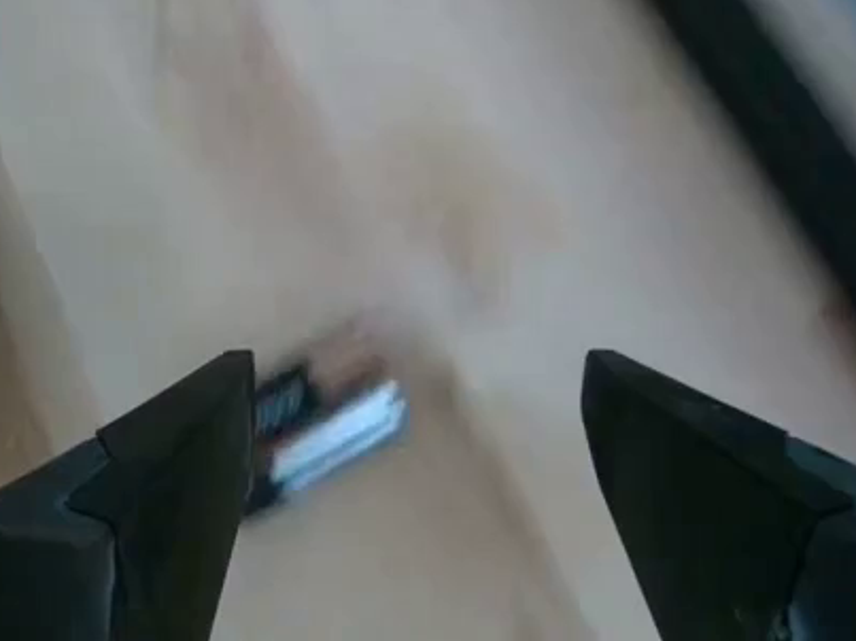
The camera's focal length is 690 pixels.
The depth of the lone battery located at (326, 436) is 166 mm.
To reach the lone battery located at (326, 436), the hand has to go left.
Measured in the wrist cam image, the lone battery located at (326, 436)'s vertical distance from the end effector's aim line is 42 mm down.
